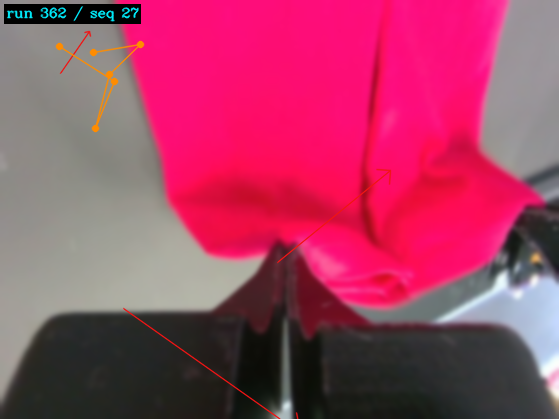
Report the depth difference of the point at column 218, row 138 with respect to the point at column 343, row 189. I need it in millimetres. -51
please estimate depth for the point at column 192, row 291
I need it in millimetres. 226
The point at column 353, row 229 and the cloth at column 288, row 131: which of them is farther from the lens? point at column 353, row 229
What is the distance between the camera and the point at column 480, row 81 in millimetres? 229
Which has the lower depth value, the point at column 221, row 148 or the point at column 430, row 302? point at column 221, row 148
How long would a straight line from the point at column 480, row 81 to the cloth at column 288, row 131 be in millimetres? 142
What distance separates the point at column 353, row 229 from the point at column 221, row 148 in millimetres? 107
